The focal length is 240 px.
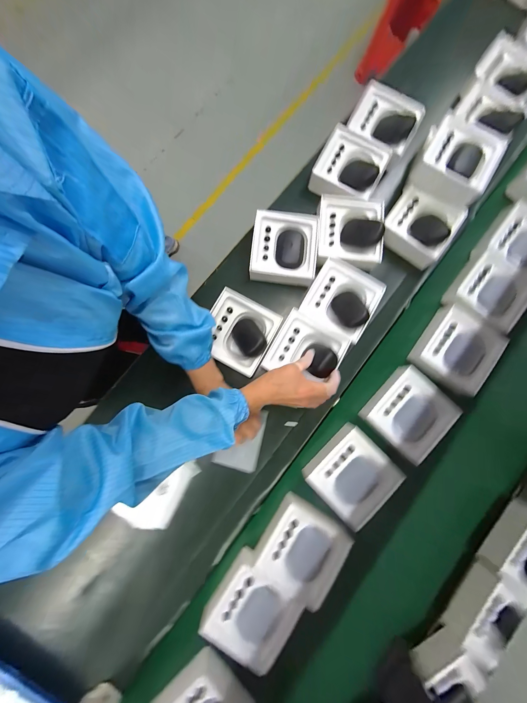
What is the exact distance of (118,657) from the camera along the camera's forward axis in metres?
0.44

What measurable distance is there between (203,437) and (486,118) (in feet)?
3.04

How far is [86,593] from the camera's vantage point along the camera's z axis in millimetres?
458

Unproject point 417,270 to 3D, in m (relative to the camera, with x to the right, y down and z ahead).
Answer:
(0.350, -0.184, 0.552)

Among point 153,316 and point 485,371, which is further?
point 485,371

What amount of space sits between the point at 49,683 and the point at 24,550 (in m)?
0.49

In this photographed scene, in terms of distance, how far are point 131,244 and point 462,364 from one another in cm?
61.8

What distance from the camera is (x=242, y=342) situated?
0.49 m

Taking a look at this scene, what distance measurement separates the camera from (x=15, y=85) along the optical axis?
0.14 meters

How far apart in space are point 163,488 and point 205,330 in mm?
333

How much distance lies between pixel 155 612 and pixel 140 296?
575 mm

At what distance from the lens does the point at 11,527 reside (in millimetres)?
200

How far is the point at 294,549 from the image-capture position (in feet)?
1.53

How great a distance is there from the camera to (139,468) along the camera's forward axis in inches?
11.63

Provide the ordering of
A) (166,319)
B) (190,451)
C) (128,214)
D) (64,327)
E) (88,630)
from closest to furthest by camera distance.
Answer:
(64,327), (128,214), (190,451), (166,319), (88,630)

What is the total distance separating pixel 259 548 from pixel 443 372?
49.8 cm

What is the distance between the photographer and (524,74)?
1.850 feet

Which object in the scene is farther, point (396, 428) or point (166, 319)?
point (396, 428)

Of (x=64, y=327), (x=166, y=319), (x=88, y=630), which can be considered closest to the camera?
(x=64, y=327)

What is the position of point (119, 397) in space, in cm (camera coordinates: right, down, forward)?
(-30.4, 9.8, 51.3)

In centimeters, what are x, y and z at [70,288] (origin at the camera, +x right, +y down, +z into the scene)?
(-16.2, -5.3, 20.4)

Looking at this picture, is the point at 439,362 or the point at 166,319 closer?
the point at 166,319

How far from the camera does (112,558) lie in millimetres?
468
